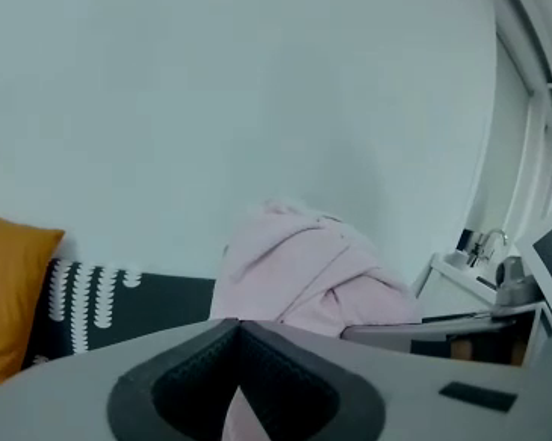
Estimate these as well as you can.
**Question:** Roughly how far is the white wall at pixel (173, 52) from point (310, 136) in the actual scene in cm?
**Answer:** 44.2

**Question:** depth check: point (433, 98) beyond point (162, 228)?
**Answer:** yep

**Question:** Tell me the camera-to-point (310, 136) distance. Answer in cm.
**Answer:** 65.4

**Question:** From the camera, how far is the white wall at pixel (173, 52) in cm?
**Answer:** 44.1

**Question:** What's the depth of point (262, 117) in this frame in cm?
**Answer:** 58.2

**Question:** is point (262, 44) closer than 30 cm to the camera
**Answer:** nope

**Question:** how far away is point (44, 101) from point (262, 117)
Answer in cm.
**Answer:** 58.0

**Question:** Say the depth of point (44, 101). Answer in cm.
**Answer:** 34.4

